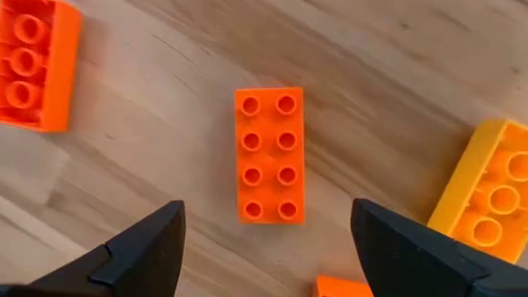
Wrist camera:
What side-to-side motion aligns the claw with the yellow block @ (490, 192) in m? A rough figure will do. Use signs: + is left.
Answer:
-0.10
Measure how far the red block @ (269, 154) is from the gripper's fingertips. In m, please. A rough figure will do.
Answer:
0.05
